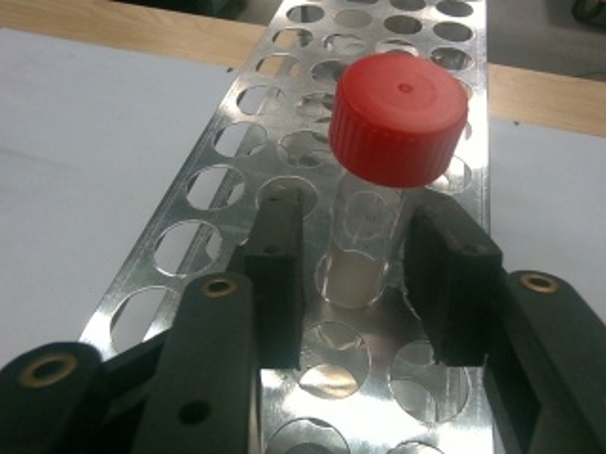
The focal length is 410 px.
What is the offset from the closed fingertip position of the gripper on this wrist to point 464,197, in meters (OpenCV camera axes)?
(0.033, -0.015, 0.008)

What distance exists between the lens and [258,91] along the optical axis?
0.555 feet

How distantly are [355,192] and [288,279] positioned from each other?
0.064 ft

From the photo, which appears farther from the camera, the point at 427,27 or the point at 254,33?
the point at 254,33

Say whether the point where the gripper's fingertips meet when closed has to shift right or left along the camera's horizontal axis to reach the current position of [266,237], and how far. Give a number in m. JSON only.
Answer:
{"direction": "left", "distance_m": 0.022}

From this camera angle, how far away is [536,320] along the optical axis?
0.061 m

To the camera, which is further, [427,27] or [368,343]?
[427,27]

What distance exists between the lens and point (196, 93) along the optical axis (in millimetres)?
284

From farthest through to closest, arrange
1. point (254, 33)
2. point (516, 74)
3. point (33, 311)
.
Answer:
point (254, 33) → point (516, 74) → point (33, 311)

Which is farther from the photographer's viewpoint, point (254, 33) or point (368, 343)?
point (254, 33)

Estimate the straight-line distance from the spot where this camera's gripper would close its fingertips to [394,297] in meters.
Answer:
0.020

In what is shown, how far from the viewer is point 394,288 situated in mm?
98

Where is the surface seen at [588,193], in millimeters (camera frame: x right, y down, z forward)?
(165, -19, 229)

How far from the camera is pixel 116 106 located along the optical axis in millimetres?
277

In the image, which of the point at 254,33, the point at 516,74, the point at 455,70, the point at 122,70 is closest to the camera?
the point at 455,70

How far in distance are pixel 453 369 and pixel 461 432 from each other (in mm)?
14

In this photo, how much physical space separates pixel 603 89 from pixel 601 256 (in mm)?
194

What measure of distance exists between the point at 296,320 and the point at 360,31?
0.525ft

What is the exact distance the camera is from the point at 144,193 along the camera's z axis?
231 mm

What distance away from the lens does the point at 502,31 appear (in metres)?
1.690

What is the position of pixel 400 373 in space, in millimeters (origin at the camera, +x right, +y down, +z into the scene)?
(23, 35, 96)

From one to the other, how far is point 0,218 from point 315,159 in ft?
0.602

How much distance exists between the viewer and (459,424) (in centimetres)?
8.9

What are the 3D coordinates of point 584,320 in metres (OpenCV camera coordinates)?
(0.043, 0.014, 0.061)

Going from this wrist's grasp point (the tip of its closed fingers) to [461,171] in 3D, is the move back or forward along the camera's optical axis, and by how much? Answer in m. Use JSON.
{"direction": "forward", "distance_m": 0.022}

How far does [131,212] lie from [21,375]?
0.582ft

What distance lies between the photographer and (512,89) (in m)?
0.318
